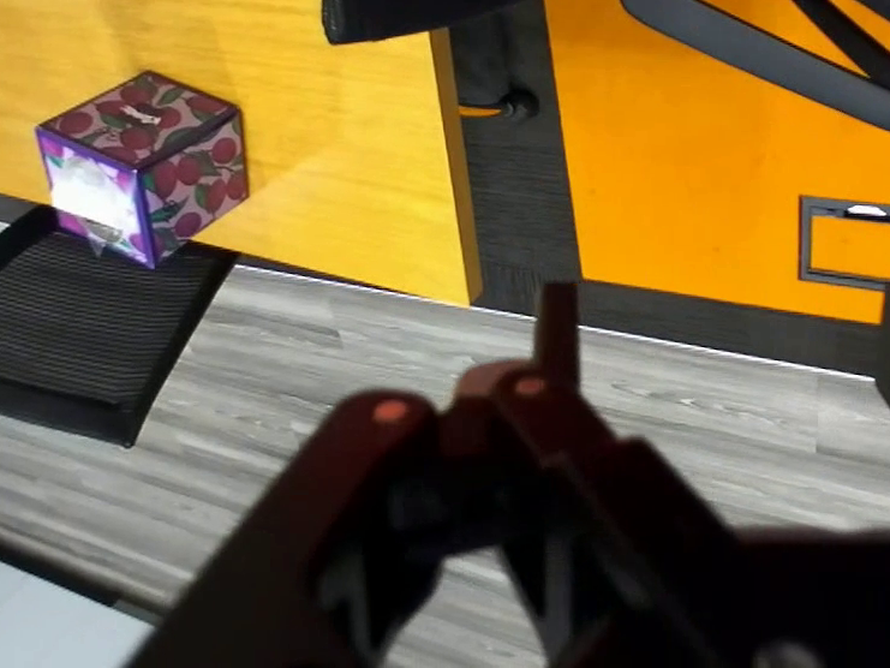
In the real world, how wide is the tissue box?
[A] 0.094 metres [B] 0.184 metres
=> B
